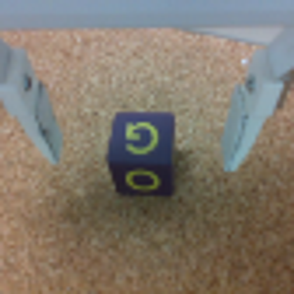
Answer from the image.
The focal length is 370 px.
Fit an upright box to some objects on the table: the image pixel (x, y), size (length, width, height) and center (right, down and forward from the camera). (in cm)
1. dark purple cube: [141, 145]; [3.4, 3.4, 3.7]; [-0.2, 0.6, 21.0] cm

